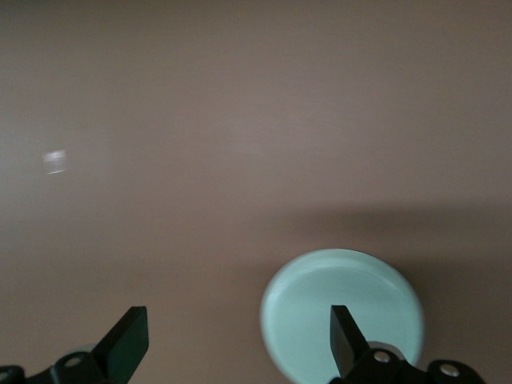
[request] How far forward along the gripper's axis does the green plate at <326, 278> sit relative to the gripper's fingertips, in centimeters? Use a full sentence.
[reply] Only counting the approach direction, the green plate at <326, 278> is forward of the fingertip plane by 18.0 cm.
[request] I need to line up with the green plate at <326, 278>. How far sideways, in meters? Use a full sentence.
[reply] The lateral move that lines the hand up with the green plate at <326, 278> is 0.086 m to the right.
